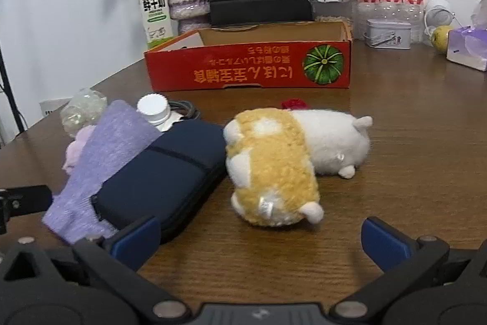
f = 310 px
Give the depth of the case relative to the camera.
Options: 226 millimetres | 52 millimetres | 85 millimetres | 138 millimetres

226 millimetres

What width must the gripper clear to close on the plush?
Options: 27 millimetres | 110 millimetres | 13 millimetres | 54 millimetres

54 millimetres

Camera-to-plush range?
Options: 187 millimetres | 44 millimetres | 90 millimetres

187 millimetres

